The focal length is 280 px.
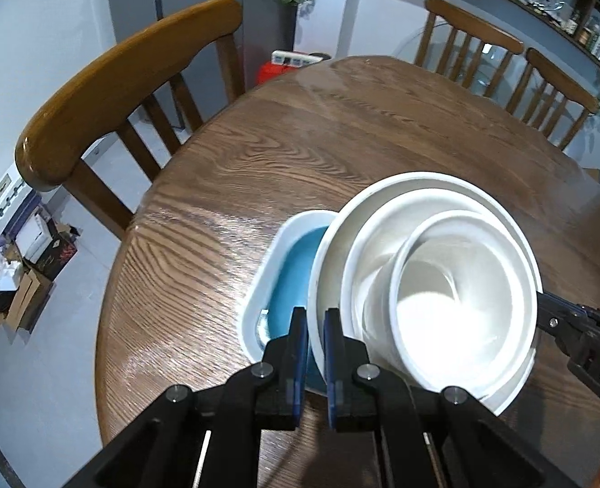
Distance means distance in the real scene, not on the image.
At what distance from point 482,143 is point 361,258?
395mm

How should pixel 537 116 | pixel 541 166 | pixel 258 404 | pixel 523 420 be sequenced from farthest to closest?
1. pixel 537 116
2. pixel 541 166
3. pixel 523 420
4. pixel 258 404

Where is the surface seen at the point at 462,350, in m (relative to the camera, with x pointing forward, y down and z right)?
(0.123, 0.058, 0.086)

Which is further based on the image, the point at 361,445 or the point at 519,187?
the point at 519,187

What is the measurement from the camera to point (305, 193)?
28.1cm

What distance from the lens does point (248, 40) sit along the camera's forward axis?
884 mm

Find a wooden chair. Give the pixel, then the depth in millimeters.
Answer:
[114,86], 239 millimeters

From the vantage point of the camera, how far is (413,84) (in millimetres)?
428

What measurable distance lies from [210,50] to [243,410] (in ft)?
3.752

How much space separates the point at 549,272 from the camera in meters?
0.253

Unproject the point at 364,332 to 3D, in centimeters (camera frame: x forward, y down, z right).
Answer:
(12.0, 4.1, 2.9)

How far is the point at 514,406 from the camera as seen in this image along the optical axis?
0.179 metres

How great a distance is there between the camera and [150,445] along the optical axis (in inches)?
1.97

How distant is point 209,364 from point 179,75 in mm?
410

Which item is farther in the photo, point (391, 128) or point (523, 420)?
point (391, 128)

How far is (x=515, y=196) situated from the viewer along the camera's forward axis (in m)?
0.309

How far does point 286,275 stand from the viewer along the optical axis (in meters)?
0.212

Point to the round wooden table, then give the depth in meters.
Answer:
[345,141], 0.325 meters

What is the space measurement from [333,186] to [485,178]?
22.9 centimetres
